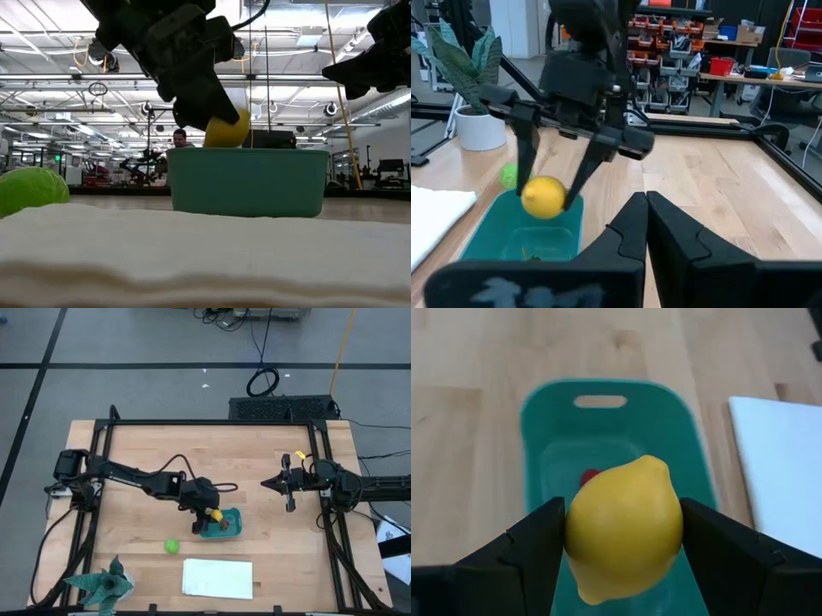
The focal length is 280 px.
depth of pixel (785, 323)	13.5 in
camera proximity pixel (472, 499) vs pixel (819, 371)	pixel (472, 499)
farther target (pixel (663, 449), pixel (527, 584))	pixel (663, 449)
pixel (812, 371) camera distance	12.7 in
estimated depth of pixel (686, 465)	7.1 in
